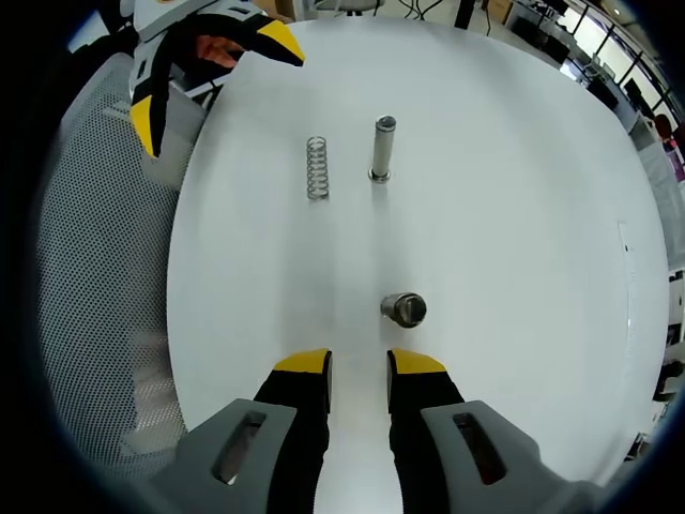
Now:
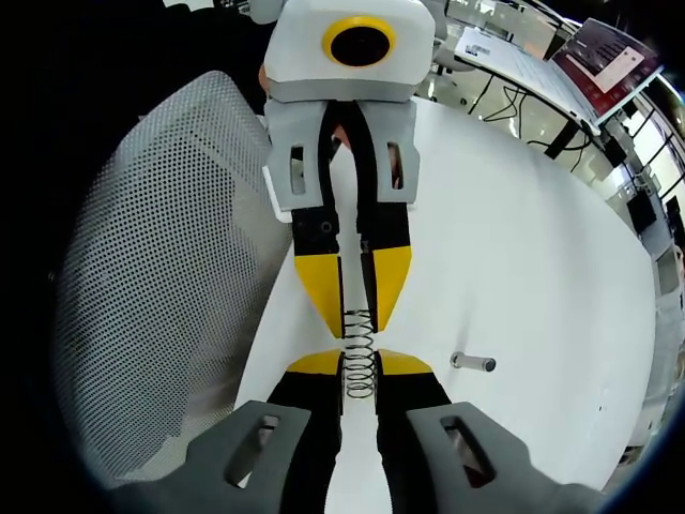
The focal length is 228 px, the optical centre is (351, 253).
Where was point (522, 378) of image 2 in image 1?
[493, 188]
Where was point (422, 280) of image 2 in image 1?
[309, 119]
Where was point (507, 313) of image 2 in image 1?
[429, 122]
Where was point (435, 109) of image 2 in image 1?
[314, 24]
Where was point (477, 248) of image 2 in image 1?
[368, 84]
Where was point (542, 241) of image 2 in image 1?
[452, 71]
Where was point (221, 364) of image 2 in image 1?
[155, 288]
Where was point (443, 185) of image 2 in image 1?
[322, 59]
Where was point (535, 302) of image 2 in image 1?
[465, 113]
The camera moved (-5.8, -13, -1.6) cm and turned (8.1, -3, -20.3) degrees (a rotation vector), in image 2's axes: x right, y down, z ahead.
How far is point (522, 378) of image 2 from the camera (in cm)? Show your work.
Match in image 1: (493, 188)
Lens distortion: too large to triangulate
Depth by eye ≈ 17.5 cm
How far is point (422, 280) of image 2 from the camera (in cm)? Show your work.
Match in image 1: (309, 119)
Lens distortion: too large to triangulate
Depth by eye ≈ 21.8 cm
